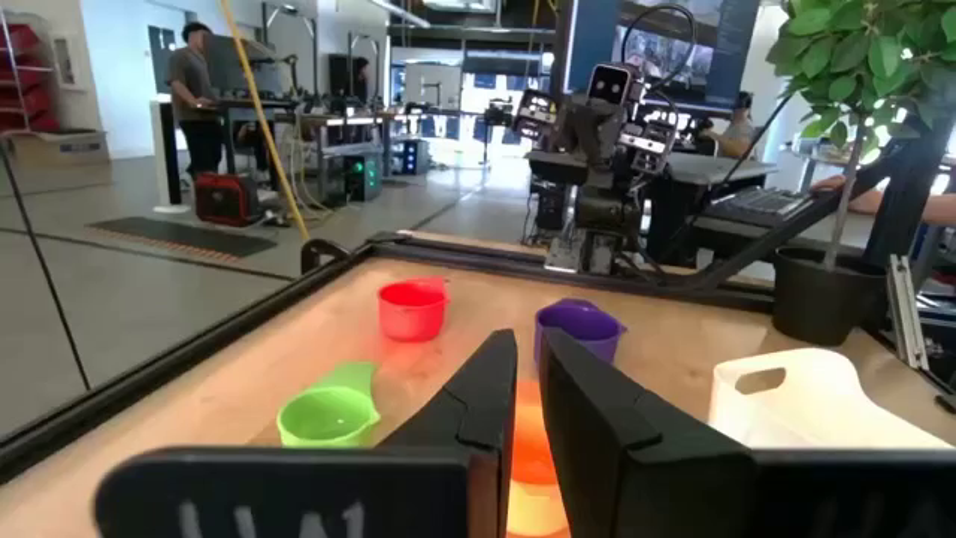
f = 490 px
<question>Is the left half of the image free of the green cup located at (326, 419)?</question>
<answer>no</answer>
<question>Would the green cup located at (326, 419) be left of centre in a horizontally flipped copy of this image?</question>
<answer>no</answer>
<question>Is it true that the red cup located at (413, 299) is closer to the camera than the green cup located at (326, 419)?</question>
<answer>no</answer>
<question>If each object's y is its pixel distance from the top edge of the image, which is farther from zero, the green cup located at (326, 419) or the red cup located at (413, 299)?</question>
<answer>the green cup</answer>
